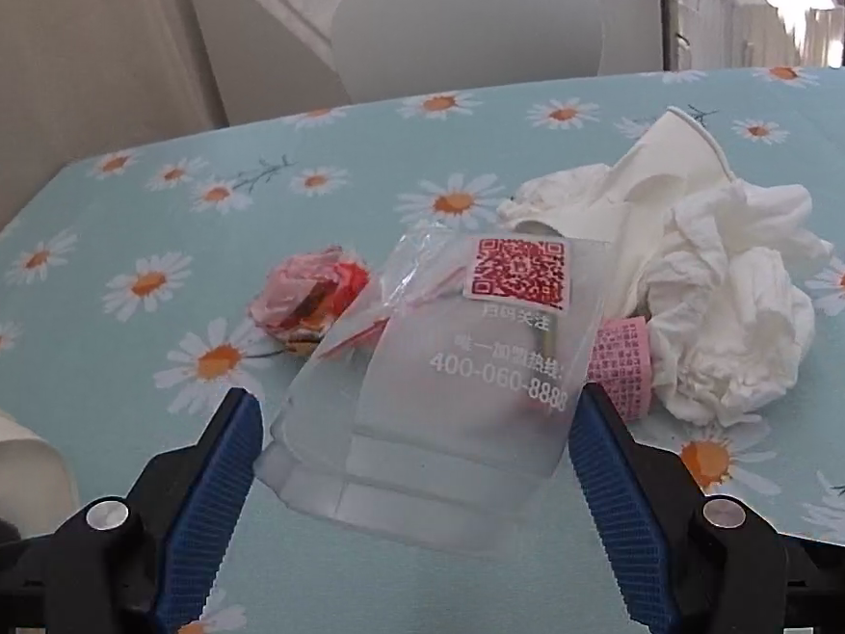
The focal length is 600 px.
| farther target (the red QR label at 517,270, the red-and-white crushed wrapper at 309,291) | the red-and-white crushed wrapper |
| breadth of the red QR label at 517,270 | 0.02 metres |
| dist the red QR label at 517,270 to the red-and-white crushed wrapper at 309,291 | 0.13 metres |
